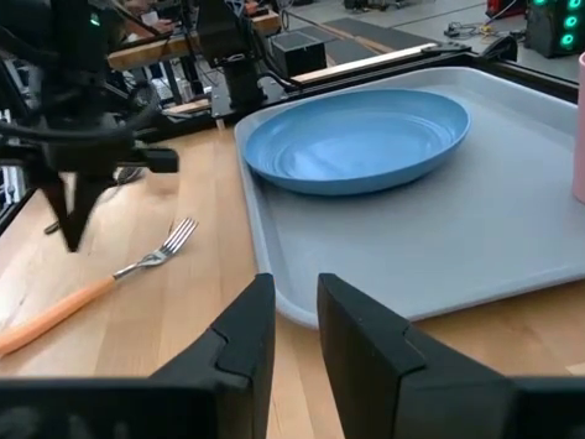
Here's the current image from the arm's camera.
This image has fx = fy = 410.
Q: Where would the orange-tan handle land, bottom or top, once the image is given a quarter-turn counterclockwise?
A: bottom
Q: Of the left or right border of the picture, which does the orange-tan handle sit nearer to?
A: left
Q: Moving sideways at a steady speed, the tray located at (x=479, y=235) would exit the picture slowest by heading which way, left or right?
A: left
